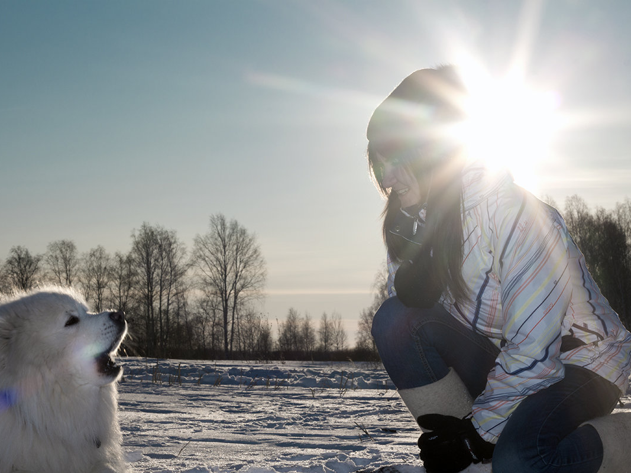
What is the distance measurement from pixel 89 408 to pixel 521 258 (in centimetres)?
200

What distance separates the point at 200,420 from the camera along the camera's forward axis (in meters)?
3.97

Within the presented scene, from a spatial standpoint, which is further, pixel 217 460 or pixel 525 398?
pixel 217 460

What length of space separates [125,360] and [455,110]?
28.9 ft

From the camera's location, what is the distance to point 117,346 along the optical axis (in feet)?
8.05

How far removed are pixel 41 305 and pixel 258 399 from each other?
11.9 feet

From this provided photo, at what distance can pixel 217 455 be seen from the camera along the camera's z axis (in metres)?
2.74

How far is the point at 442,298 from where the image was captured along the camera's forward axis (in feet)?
7.56

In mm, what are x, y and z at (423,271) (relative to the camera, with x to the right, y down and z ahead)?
(462, 148, 2121)

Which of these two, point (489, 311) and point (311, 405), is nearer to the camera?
point (489, 311)

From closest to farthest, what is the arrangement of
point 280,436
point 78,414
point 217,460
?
point 78,414 → point 217,460 → point 280,436

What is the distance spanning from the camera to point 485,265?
2032 millimetres

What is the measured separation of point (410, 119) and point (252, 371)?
7101 mm

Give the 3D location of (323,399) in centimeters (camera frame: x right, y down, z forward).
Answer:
(9, 186, 562)

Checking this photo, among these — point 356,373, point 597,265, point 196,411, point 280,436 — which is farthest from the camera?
point 597,265

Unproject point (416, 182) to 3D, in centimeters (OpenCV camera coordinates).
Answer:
(44, -24, 219)

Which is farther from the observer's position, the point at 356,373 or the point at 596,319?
the point at 356,373

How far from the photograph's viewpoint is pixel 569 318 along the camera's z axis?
200 cm

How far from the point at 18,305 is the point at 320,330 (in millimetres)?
36953

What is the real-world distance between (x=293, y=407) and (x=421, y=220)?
10.4 feet

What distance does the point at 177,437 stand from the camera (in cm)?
324

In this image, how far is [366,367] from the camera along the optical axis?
37.2 ft

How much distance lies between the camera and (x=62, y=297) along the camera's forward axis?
2361mm
